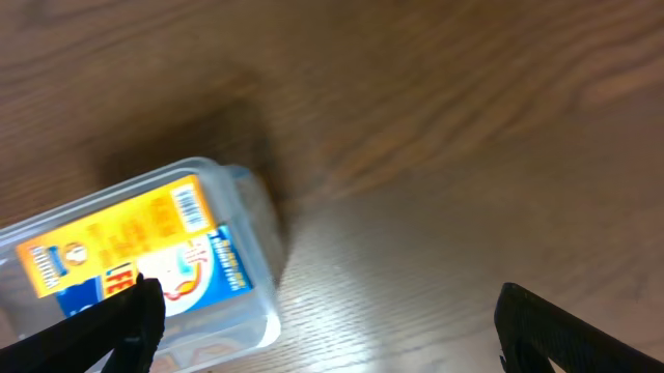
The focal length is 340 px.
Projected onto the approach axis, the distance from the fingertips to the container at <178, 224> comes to one hundred fourteen millimetres.
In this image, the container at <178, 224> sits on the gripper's left.
